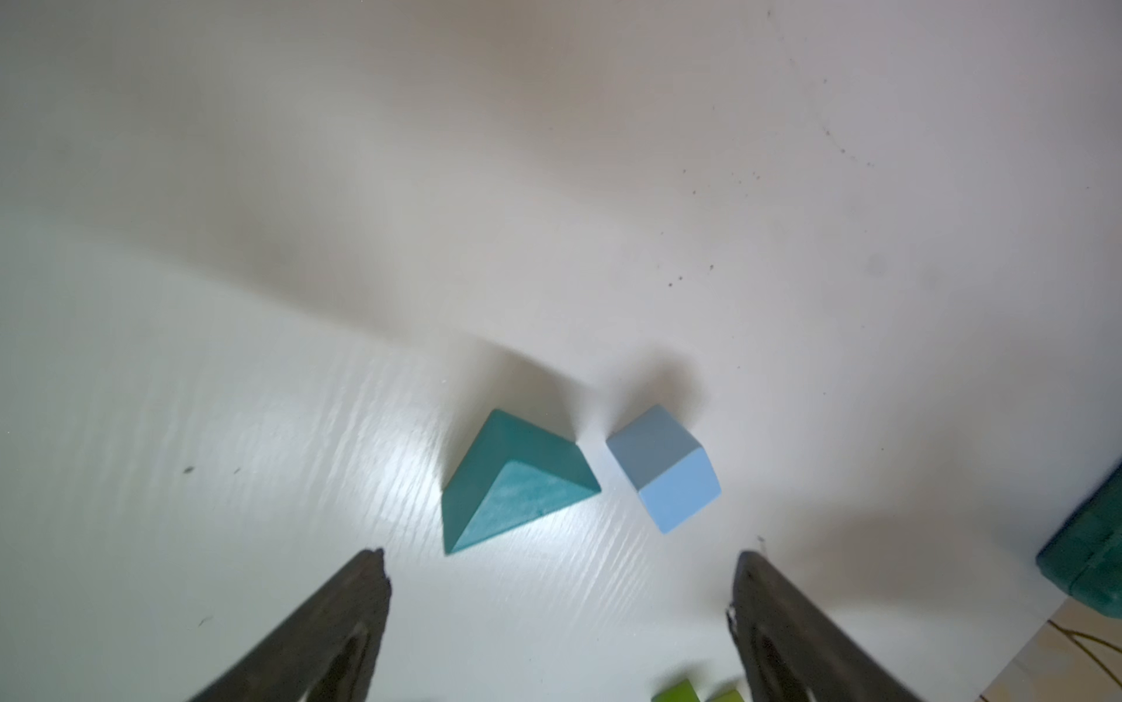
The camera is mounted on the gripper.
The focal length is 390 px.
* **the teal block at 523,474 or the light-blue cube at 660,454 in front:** The teal block.
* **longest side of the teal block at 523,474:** 52 millimetres.
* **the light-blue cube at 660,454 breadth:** 29 millimetres.
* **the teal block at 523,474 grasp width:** 35 millimetres.
